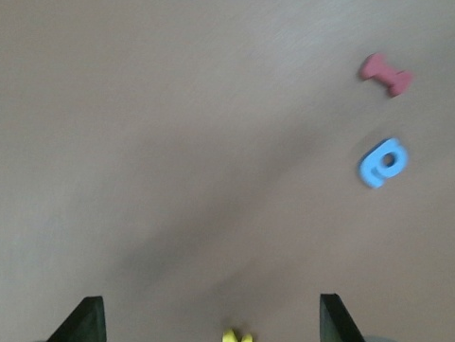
Q: Find the true width of the small blue foam-like letter. A rough figure will do. Answer in a sentence.
A: From the image, the width of the small blue foam-like letter is estimated at 24 millimeters.
Q: Need to know how long the small blue foam-like letter is before moving on. A rough figure will do. Answer in a sentence.
A: The span of the small blue foam-like letter along its longest direction is 36 millimeters.
Q: What's the range from the camera to the small blue foam-like letter? A rough figure will do. Answer in a sentence.
A: The scene depth at the small blue foam-like letter is 259 millimeters.
